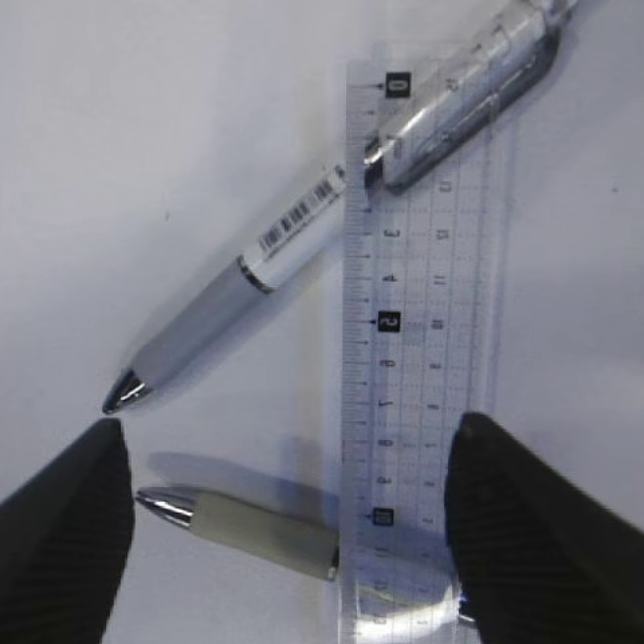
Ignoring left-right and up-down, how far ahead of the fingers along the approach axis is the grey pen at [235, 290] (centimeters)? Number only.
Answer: 4.0
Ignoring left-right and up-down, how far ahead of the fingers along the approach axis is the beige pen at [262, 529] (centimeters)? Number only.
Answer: 3.3
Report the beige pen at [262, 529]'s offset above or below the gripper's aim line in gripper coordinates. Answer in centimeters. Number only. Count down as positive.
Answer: 5.4
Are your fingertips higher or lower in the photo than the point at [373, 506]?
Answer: higher
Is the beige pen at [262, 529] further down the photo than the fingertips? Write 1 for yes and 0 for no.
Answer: 1
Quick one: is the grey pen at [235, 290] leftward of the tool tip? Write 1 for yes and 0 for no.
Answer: 1
